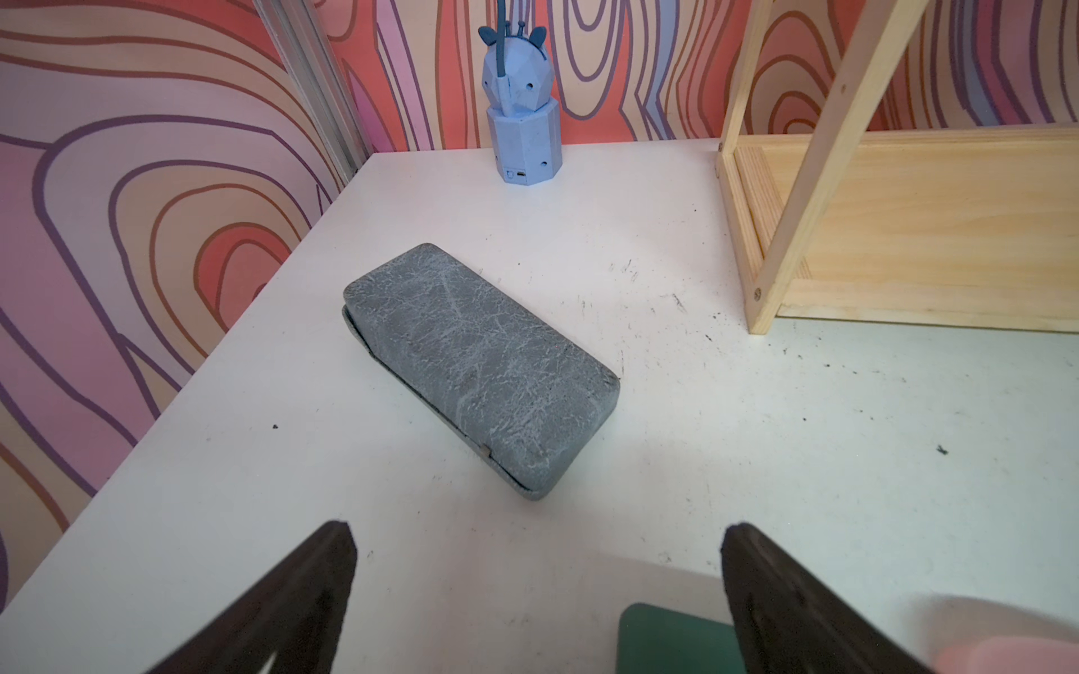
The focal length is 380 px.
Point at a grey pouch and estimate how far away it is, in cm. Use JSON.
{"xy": [526, 396], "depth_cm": 17.2}
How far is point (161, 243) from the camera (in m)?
0.26
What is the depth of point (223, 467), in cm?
19.9
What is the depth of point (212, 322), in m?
0.30
